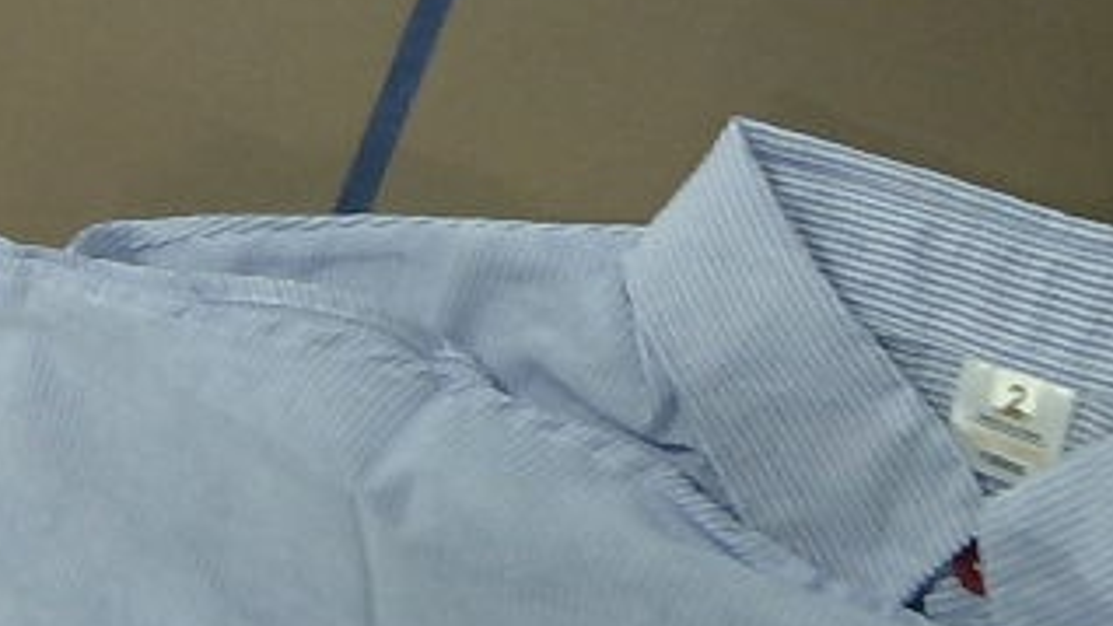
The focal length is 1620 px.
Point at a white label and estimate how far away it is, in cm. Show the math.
Location: (1006, 414)
Edges: (989, 491), (1022, 377)
Apparent size = √((1022 - 989)² + (491 - 377)²) = 119 px
Physical size ≈ 2.5 cm
Depth = focal length × physical size / apparent size = 1620 × 2.5 / 119 = 34.0 cm
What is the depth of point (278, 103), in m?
0.423
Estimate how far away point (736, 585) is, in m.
0.353
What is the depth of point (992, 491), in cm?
34.2
